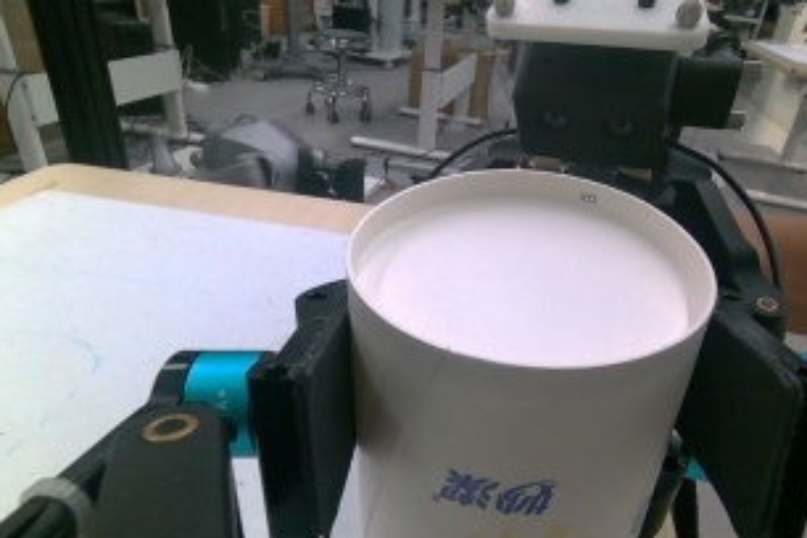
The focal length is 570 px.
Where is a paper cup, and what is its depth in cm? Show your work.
Position in the image: (531, 294)
Endpoints: (359, 402), (679, 402)
Size in pixels = 679 - 359 = 320 px
Actual size ≈ 4.7 cm
Depth = focal length · actual size / size in pixels = 570 · 4.7 / 320 = 8.4 cm
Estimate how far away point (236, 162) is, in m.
1.811
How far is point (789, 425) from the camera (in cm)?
7.3
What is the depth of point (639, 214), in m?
0.099
